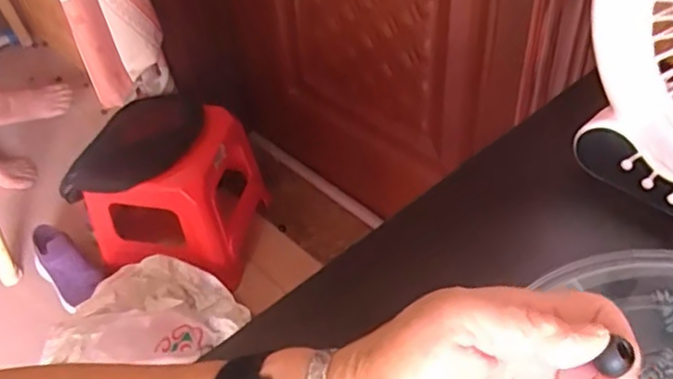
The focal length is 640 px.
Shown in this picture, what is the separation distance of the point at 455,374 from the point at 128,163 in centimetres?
111.6

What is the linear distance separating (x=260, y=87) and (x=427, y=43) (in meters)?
0.678

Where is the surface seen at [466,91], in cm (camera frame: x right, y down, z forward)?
(20.9, -15.8, 102.6)

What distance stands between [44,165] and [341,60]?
1001mm

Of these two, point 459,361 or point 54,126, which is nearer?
point 459,361

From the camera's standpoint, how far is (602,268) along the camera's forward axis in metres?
0.361

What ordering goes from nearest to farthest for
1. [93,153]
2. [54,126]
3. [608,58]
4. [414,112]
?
1. [608,58]
2. [414,112]
3. [93,153]
4. [54,126]

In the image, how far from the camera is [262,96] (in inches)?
63.52

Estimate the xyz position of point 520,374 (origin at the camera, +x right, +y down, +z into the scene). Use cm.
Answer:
(7.7, 7.8, 26.6)

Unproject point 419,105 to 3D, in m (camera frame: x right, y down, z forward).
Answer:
(0.146, -0.148, 1.118)

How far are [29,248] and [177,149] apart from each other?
0.426 m

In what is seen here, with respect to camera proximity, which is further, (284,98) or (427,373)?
(284,98)

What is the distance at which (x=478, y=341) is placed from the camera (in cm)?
23.9

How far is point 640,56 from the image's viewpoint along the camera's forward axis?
390mm

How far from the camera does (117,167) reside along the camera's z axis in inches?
49.07

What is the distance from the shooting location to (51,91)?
1.686 metres

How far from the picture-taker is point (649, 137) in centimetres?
40.6

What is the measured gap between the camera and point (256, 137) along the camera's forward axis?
1.635m

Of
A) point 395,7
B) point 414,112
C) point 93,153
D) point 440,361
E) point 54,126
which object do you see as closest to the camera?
point 440,361

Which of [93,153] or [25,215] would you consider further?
[25,215]

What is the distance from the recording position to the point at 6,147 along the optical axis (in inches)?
68.18

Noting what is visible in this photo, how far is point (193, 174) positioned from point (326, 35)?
361 mm

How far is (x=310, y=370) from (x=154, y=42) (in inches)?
42.65
